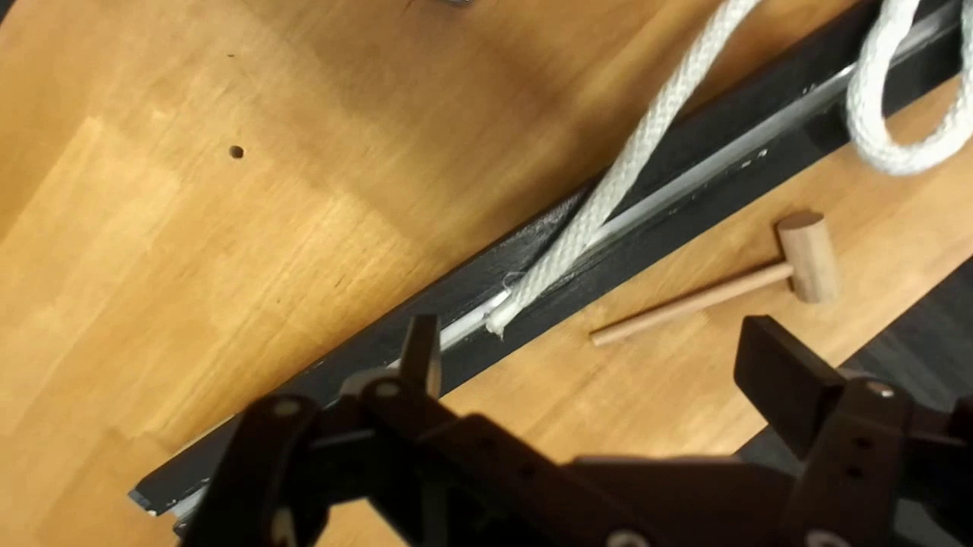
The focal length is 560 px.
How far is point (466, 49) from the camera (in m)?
0.363
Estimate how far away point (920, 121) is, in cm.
37.8
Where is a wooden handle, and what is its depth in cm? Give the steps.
Position in the image: (775, 272)
Edge pixels: (591, 340), (792, 267)
Apparent size = √((792 - 591)² + (340 - 267)²) = 214 px
Physical size ≈ 15.1 cm
Distance from the camera = focal length · physical size / apparent size = 560 · 15.1 / 214 = 39.5 cm
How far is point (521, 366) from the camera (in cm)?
43.5
